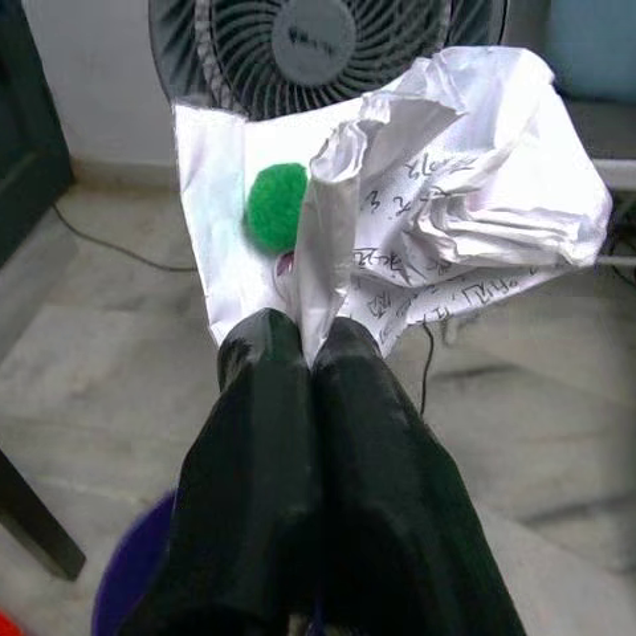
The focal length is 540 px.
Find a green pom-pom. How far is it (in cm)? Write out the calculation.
Location: (273, 206)
Endpoints: (266, 249), (282, 165)
Apparent size = sqrt((282 - 266)^2 + (249 - 165)^2) = 86 px
Physical size ≈ 2.0 cm
Depth = focal length * physical size / apparent size = 540 * 2.0 / 86 = 12.6 cm
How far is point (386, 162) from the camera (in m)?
0.106
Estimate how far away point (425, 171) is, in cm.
10.8
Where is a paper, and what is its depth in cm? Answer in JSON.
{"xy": [456, 195], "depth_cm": 10.4}
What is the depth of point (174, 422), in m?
0.936
